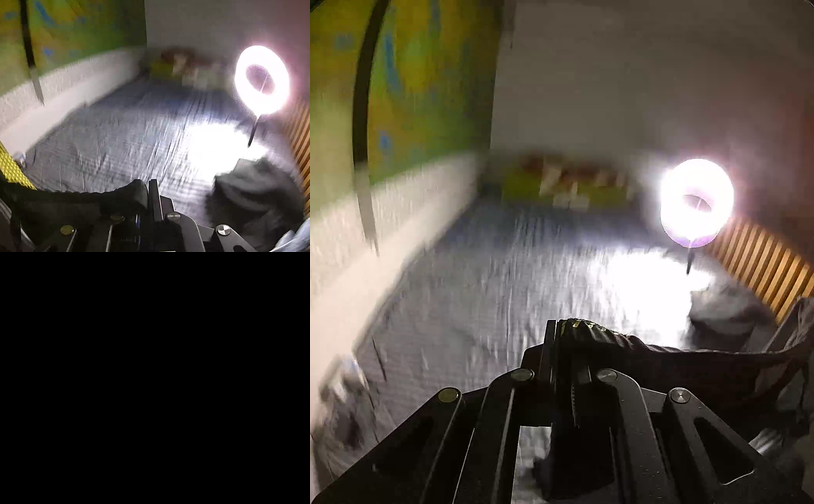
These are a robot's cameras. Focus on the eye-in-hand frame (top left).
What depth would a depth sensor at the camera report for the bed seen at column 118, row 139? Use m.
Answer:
About 0.775 metres.
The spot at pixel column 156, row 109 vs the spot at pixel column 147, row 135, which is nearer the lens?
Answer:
The spot at pixel column 147, row 135.
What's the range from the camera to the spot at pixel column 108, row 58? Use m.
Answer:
About 1.272 metres.
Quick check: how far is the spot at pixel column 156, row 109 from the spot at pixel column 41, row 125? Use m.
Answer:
About 0.747 metres.
